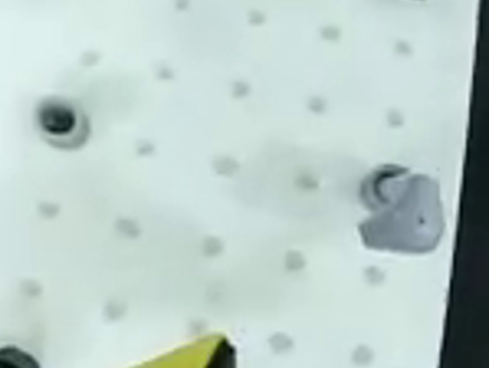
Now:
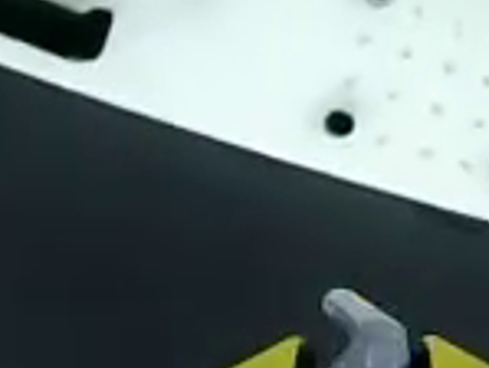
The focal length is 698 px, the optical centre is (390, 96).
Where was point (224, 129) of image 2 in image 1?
out of view
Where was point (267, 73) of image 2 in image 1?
out of view
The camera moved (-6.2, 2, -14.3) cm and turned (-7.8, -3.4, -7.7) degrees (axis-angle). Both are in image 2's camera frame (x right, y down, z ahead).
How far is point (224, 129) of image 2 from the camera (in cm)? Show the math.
Match in image 1: out of view, so can't triangulate
Depth ≈ 28.2 cm
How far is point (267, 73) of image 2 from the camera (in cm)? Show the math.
Match in image 1: out of view, so can't triangulate
Depth ≈ 28.9 cm
